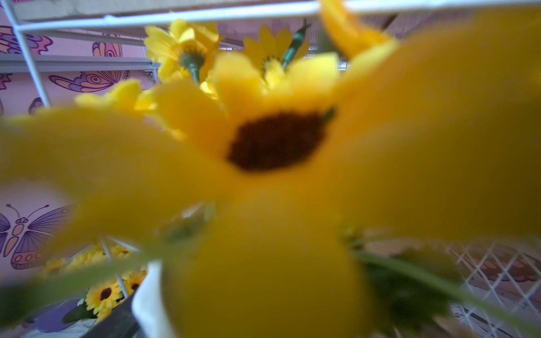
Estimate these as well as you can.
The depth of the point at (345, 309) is 4 cm.
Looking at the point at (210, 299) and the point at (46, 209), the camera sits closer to the point at (210, 299).
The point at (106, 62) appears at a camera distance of 49 cm.
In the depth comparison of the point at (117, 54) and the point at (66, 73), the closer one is the point at (66, 73).
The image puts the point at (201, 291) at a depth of 4 cm.
